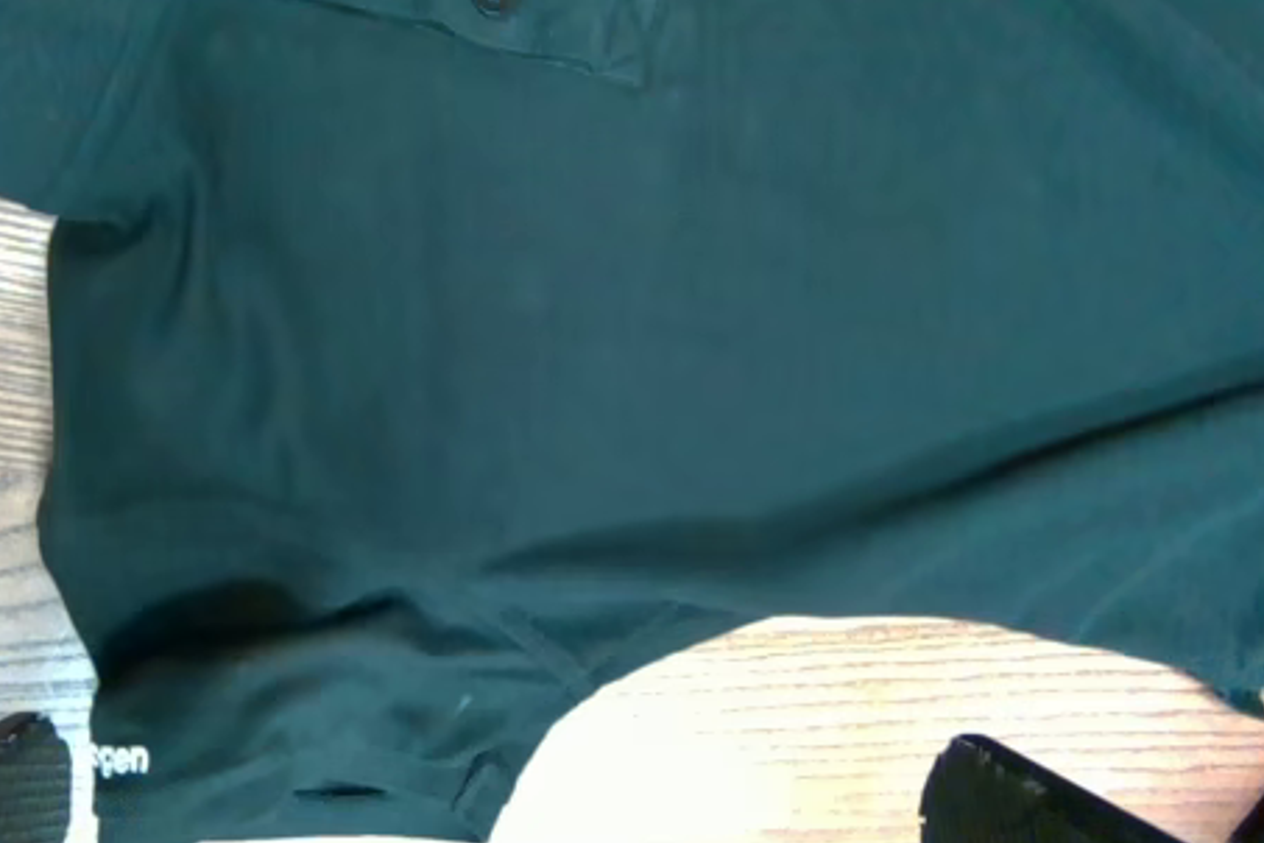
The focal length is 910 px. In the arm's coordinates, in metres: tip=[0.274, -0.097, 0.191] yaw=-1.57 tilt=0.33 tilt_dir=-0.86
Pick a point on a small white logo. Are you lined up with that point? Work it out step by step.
Small white logo: at (113, 760)
Where the gripper would land: (339, 405)
Gap right in the picture ~ -0.076 m
Gap up in the picture ~ -0.112 m
Picture right, in the arm's axes = (cos(yaw), sin(yaw)) = (cos(-1.57), sin(-1.57)) = (0.001, -1.000)
Picture up, in the arm's axes = (-sin(yaw), cos(yaw)) = (1.000, 0.001)
Move = gap right * picture right + gap up * picture up = -0.076 * (0.001, -1.000) + (-0.112) * (1.000, 0.001) = (-0.112, 0.076) m
Goal = tip + move = (0.274, -0.097) + (-0.112, 0.076) = (0.162, -0.021) m
Distance to move = sqrt((-0.112)**2 + 0.076**2) = 0.135 m
Lined up (within 0.02 m)? 0.135 >= 0.02, so no
